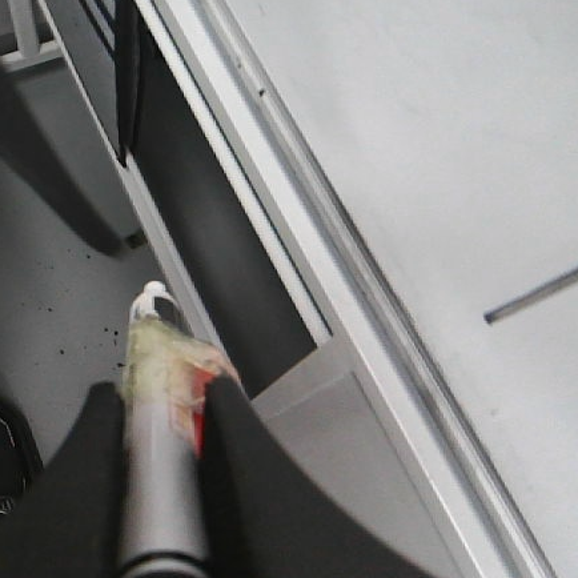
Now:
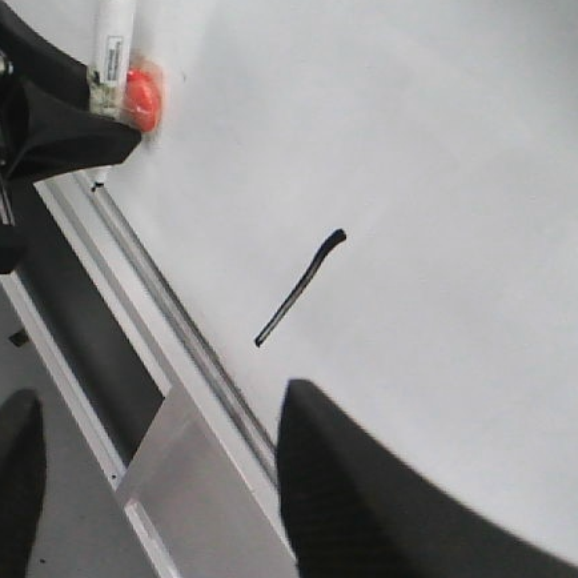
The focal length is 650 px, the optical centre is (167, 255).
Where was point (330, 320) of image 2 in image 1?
out of view
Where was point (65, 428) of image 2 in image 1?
hidden
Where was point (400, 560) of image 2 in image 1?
on the gripper
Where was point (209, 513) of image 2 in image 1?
[351, 471]
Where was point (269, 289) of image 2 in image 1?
[536, 257]
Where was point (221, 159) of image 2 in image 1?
[497, 64]
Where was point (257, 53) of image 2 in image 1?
out of view
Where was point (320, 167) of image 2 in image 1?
out of view
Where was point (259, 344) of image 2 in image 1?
[491, 321]
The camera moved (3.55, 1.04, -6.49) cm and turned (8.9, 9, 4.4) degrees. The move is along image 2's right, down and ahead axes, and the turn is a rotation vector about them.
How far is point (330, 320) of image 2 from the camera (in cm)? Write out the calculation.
Match in image 1: out of view, so can't triangulate
Depth: about 24.3 cm
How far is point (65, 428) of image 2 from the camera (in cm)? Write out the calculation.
Match in image 1: hidden, so can't triangulate
Depth: about 114.5 cm
